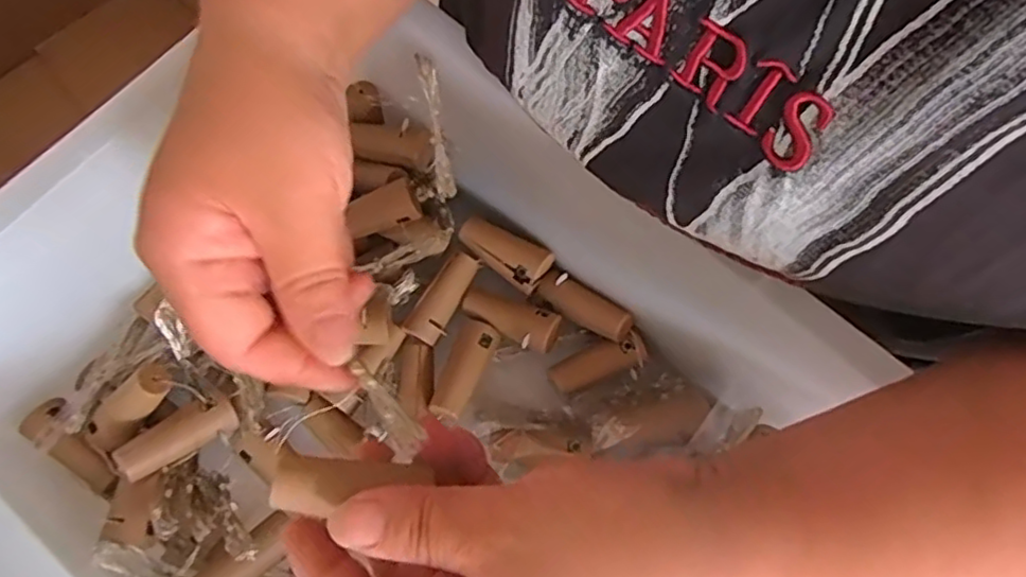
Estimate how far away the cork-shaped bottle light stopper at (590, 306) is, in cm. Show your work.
Endpoints: (540, 279), (628, 334)
Physical span ≈ 5.3 cm
Span in pixels = √((628 - 540)² + (334 - 279)²) = 104 px
Focal length ≈ 660 px
Distance from the camera = focal length × physical span / span in pixels = 660 × 5.3 / 104 = 33.6 cm
